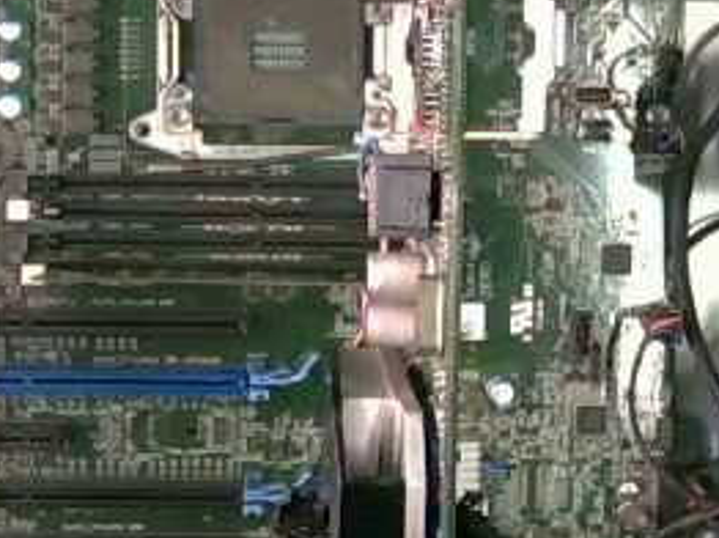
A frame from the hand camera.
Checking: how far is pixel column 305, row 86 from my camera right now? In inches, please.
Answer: 14.7 in.
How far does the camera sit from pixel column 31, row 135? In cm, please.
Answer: 37.2 cm.
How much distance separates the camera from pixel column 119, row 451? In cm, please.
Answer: 38.5 cm.
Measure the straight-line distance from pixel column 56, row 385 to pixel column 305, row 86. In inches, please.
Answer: 5.3 in.
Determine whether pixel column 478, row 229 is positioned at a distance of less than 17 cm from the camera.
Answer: No.
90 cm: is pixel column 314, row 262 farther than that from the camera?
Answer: No.
